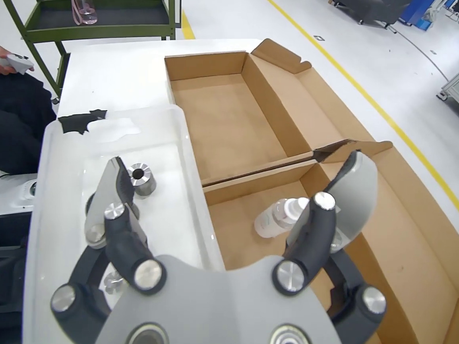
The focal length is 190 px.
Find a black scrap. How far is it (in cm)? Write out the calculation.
Position in the image: (82, 122)
Edge pixels: (62, 127), (104, 119)
Apparent size = sqrt((104 - 62)**2 + (127 - 119)**2) = 43 px
Physical size ~ 6.2 cm
Depth = focal length * physical size / apparent size = 190 * 6.2 / 43 = 27.4 cm
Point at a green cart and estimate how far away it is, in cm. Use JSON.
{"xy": [98, 19], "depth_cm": 91.2}
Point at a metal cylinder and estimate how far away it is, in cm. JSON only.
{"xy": [140, 178], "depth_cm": 28.5}
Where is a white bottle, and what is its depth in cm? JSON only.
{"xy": [279, 216], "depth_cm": 23.2}
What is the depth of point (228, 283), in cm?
5.6
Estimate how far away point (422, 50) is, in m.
2.560
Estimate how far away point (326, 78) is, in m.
1.659
